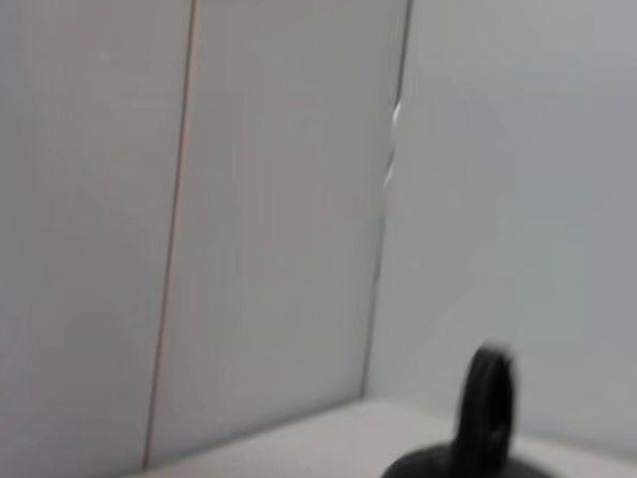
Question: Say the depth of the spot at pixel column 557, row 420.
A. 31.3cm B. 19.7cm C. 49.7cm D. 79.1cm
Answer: D. 79.1cm

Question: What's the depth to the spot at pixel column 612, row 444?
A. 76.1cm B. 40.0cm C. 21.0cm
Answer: A. 76.1cm

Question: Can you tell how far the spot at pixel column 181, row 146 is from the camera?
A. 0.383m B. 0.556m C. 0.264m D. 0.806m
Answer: B. 0.556m

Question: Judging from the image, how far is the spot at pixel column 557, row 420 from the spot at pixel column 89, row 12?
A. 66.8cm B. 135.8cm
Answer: A. 66.8cm

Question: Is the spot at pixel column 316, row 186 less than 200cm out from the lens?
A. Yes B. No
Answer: A. Yes

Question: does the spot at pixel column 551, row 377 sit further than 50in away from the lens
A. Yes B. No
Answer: B. No

